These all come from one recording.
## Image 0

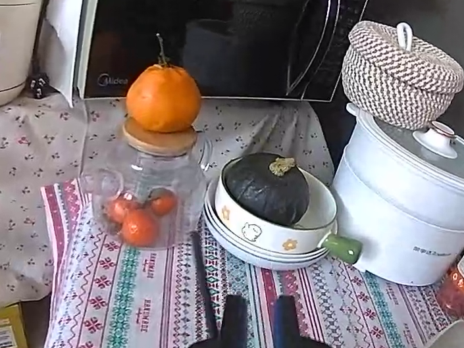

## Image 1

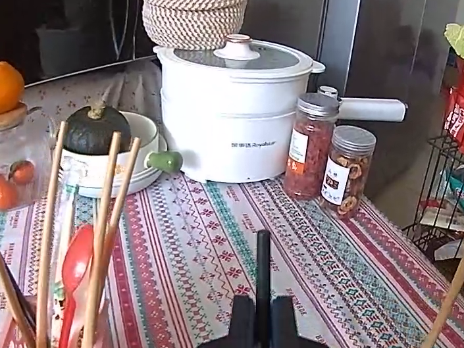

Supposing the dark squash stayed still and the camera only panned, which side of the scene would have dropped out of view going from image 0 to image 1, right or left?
left
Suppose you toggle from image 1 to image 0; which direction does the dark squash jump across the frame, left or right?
right
